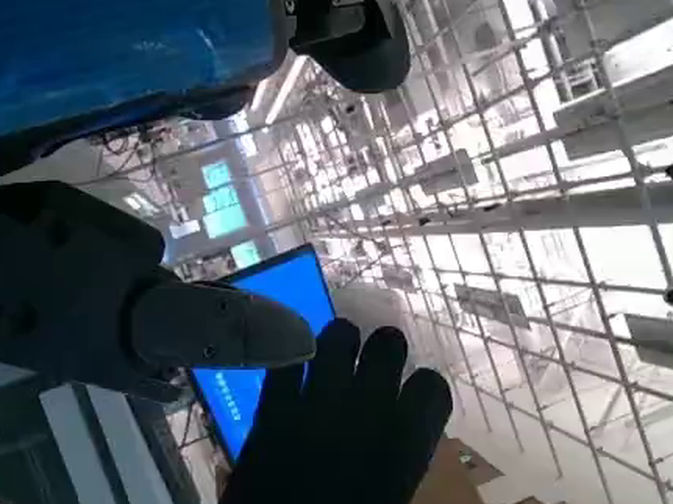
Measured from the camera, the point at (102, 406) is 1.015 metres away.
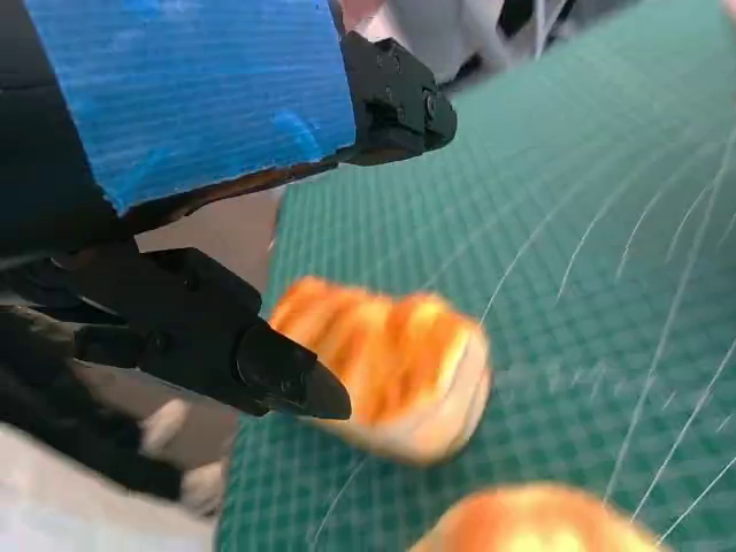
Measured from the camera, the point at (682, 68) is 0.261 metres away.
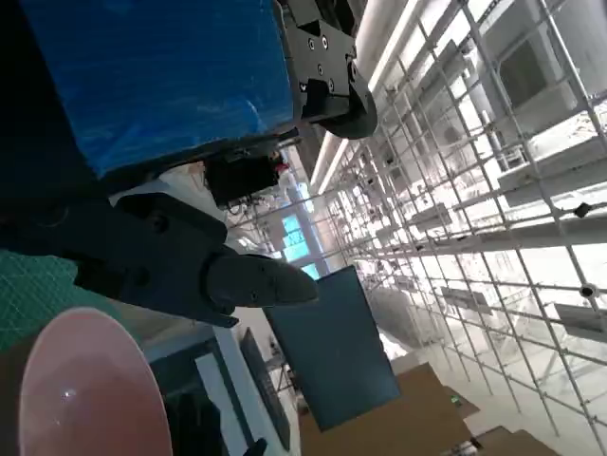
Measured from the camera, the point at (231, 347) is 1.065 metres away.
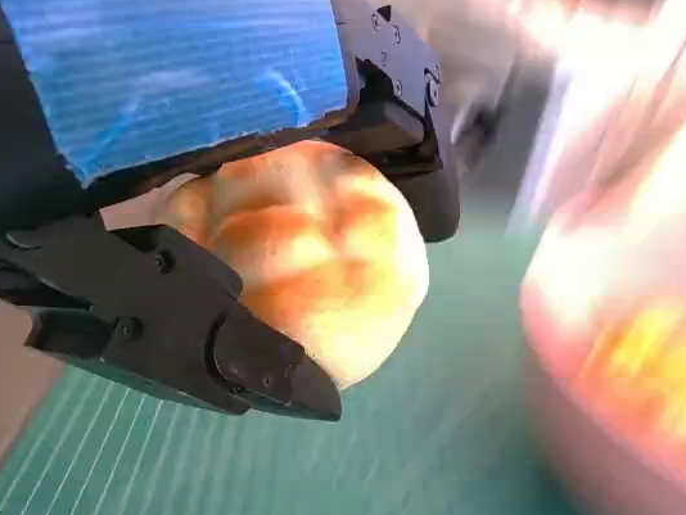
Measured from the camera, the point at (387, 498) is 0.244 metres away.
